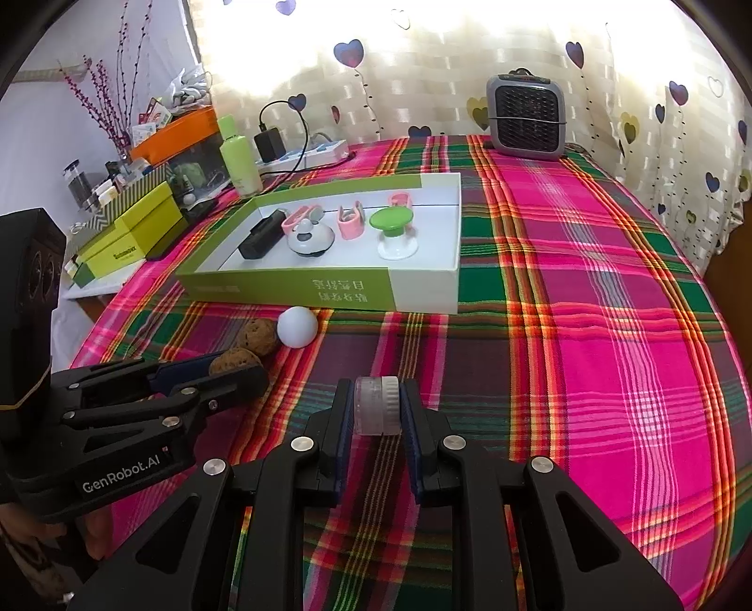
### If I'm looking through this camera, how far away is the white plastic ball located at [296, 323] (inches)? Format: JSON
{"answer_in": 7}

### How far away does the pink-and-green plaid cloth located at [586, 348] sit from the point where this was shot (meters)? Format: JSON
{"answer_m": 0.13}

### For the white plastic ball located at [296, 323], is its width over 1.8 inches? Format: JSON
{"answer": false}

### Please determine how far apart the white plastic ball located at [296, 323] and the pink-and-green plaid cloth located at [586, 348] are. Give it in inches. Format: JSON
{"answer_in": 7}

